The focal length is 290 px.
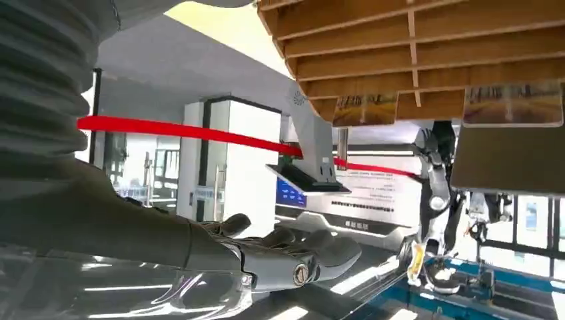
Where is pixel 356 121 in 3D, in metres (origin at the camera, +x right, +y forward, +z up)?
(0.066, 0.259, 0.037)

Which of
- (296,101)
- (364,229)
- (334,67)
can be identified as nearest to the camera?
(334,67)

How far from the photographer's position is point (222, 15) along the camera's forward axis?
37.3 cm

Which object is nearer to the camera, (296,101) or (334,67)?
(334,67)

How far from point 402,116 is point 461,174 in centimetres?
7.9

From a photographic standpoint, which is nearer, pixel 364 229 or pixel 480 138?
pixel 480 138

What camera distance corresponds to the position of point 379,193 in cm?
780.3

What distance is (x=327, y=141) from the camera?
1655 millimetres

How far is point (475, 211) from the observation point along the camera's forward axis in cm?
387.4

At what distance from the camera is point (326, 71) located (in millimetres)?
253

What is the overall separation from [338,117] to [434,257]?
1.907 m

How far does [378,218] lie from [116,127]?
766.3cm

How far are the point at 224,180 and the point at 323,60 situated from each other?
3.434 metres

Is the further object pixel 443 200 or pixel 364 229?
pixel 364 229

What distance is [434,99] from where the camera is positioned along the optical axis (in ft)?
0.856

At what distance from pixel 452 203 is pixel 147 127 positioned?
1.820 m

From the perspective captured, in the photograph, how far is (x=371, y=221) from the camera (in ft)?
25.857

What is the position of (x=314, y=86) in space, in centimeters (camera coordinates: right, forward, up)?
(3.1, 28.2, 7.5)

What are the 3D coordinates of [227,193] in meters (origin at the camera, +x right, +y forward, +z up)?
(-0.693, 3.598, -0.380)

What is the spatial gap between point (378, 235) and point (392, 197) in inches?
43.49

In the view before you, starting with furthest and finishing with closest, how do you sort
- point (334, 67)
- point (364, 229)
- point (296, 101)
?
point (364, 229) → point (296, 101) → point (334, 67)

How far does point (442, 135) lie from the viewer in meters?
1.946

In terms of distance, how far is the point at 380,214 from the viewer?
7733 millimetres
